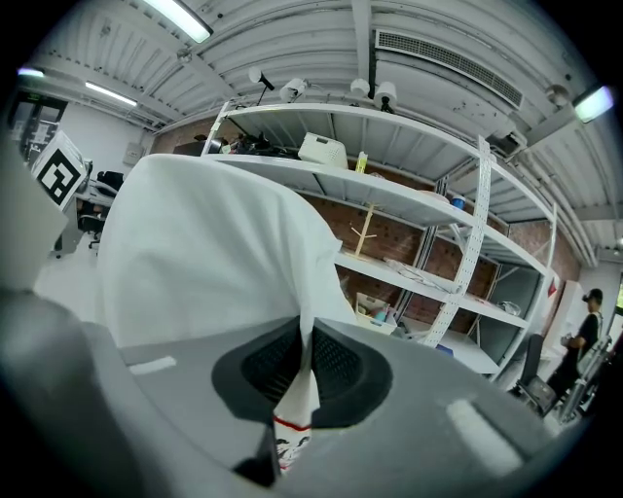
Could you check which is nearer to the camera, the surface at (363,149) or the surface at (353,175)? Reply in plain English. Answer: The surface at (353,175), by the look of it.
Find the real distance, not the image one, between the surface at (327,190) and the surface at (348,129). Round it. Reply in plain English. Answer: About 47 centimetres.
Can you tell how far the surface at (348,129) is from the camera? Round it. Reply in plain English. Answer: 84 centimetres, roughly.
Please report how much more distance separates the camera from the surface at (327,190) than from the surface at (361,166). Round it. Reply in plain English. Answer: Just about 26 centimetres.
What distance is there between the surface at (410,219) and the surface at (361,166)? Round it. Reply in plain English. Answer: Around 59 centimetres.
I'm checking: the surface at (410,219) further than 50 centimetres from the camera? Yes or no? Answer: Yes
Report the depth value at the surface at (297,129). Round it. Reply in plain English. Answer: 101 centimetres from the camera.
